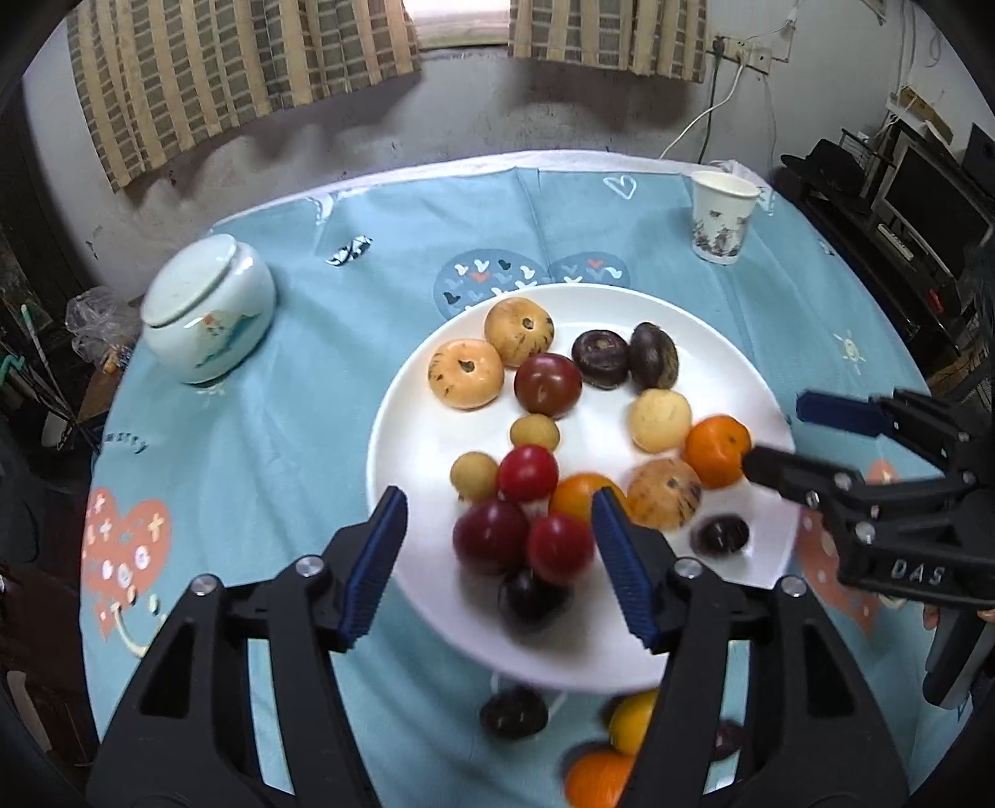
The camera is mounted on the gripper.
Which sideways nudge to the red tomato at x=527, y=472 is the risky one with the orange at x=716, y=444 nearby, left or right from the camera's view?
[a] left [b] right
b
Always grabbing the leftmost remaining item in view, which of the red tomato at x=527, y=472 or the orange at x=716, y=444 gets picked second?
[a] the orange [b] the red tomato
a
